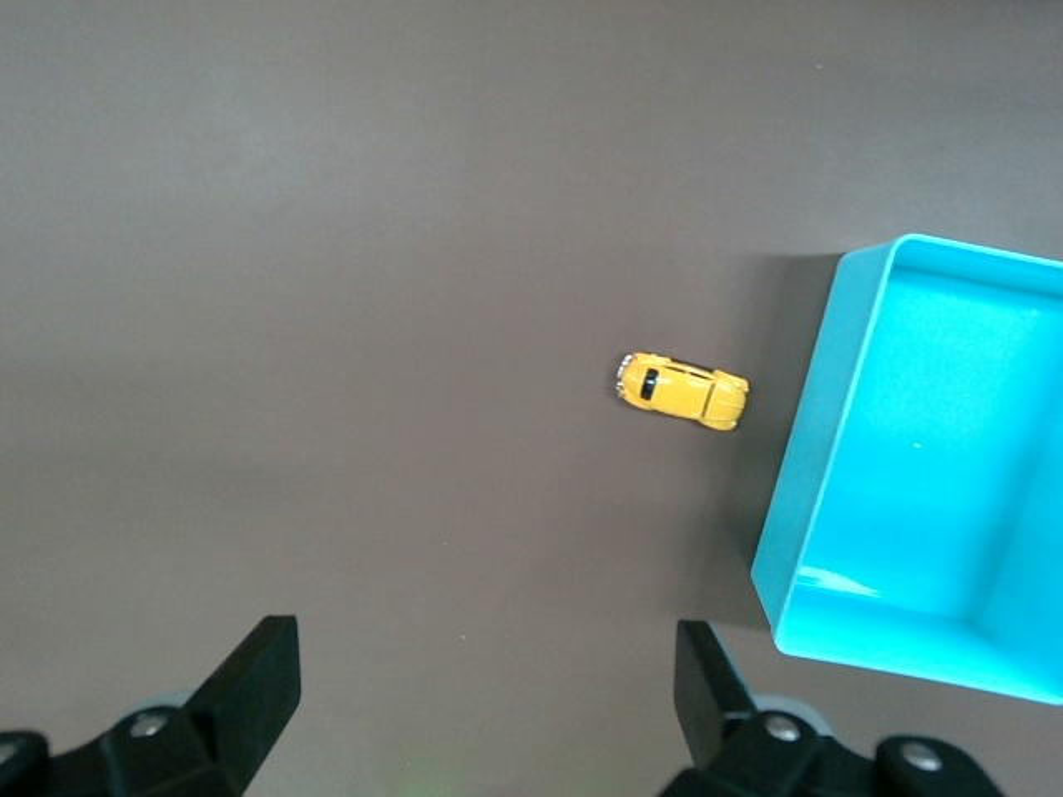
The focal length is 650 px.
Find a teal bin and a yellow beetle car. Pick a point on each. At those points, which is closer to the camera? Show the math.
Teal bin: at (909, 555), depth ≈ 57.2 cm
Yellow beetle car: at (655, 382), depth ≈ 51.1 cm
Compare the depths: 51.1 < 57.2
Closer to the camera: yellow beetle car
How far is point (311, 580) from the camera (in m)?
0.596
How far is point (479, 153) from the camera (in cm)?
51.3
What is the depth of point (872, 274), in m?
0.432
